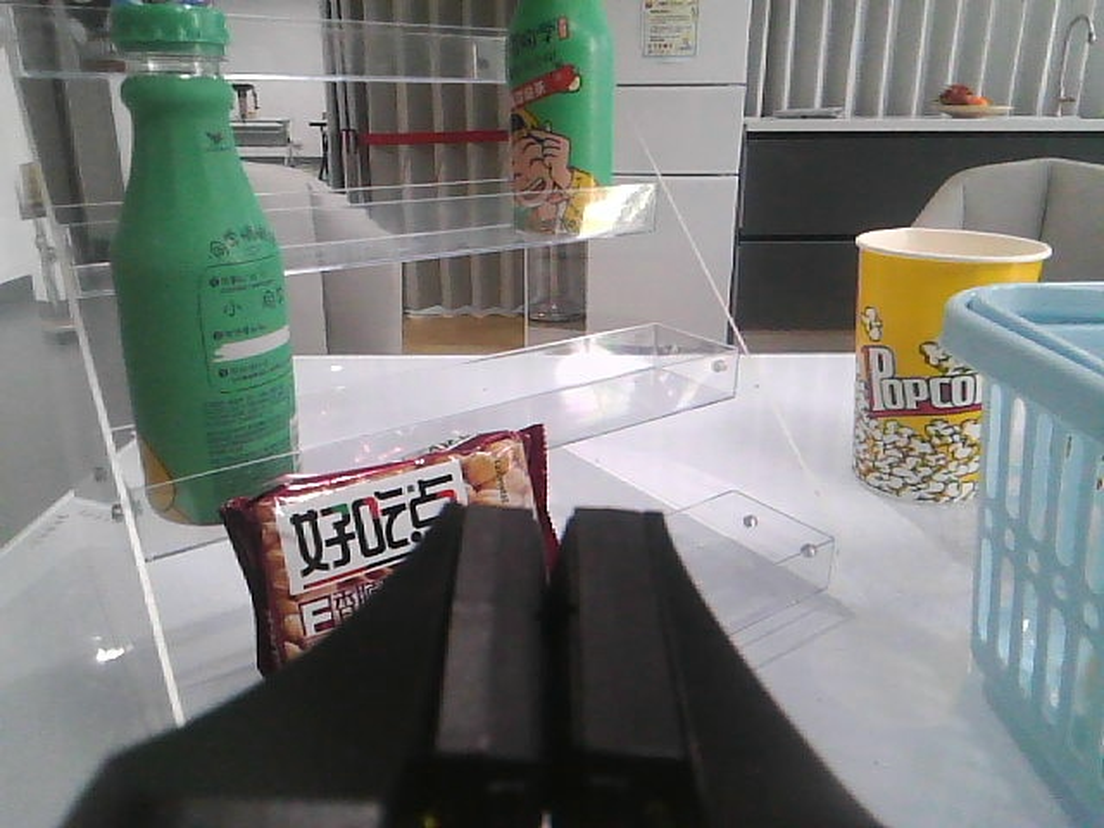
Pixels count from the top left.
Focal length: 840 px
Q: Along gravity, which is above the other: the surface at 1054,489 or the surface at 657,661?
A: The surface at 657,661.
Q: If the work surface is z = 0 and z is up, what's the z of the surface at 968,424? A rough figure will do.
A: 64mm.
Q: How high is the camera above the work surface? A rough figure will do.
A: 273mm.
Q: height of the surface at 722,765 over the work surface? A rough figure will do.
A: 222mm.
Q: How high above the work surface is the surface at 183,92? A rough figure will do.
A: 273mm.
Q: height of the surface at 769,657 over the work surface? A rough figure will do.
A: 0mm.
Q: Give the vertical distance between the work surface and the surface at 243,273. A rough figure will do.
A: 206mm.
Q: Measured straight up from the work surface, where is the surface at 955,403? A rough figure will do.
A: 80mm.
